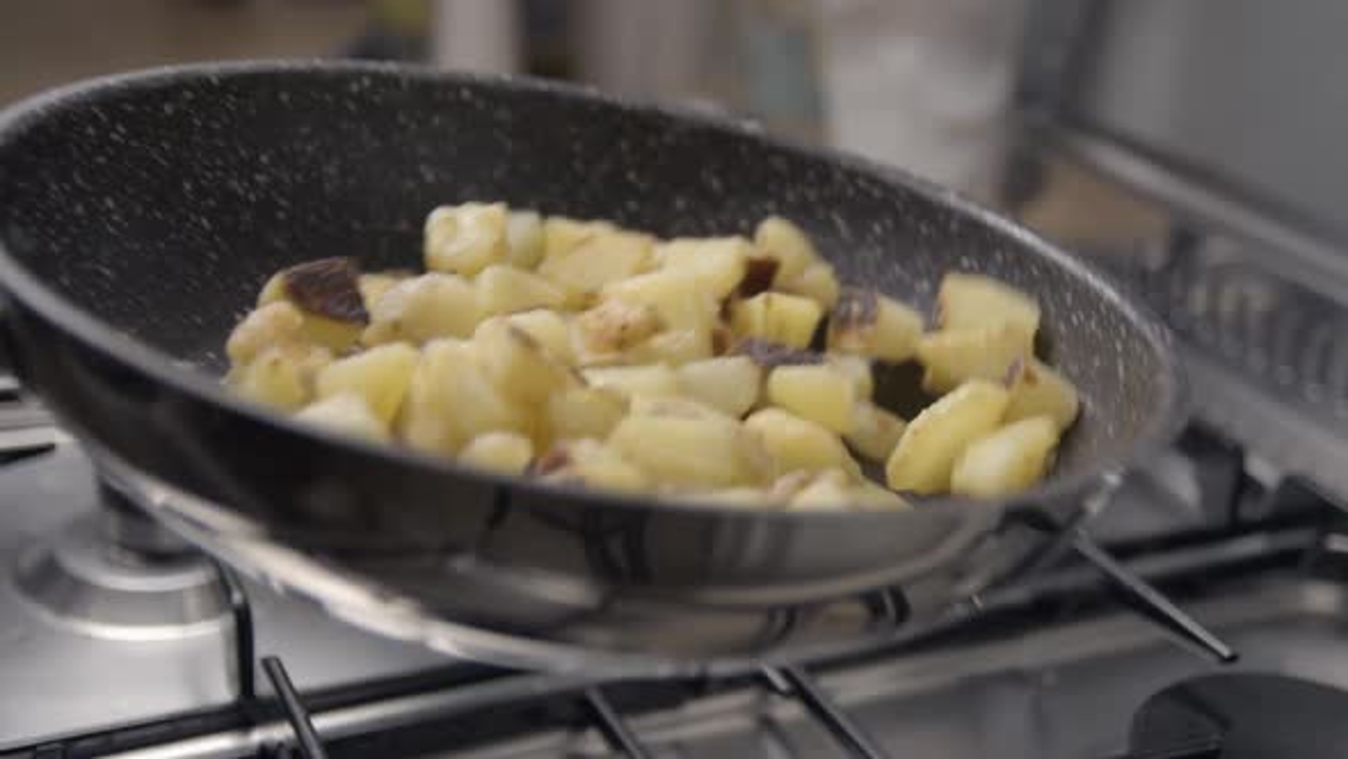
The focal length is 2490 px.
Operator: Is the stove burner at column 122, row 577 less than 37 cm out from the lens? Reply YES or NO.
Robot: NO
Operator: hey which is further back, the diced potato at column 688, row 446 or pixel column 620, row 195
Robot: pixel column 620, row 195
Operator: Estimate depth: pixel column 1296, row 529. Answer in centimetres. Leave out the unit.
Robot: 75.2
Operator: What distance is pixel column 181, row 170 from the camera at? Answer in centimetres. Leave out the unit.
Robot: 61.2
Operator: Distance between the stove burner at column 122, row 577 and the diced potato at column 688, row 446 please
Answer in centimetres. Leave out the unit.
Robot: 21.4
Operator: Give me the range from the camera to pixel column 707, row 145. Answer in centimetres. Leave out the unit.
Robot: 65.7
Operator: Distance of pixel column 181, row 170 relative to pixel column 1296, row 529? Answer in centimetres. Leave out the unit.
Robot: 35.3
